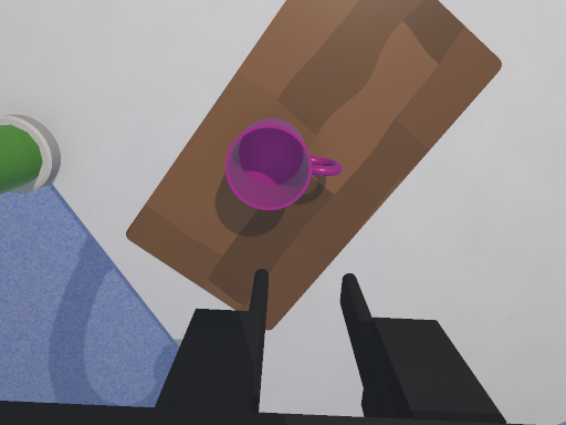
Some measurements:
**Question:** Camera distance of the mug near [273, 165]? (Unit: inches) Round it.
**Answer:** 18 inches.

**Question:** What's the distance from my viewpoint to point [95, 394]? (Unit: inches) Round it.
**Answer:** 57 inches.

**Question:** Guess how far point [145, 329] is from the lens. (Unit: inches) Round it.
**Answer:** 54 inches.

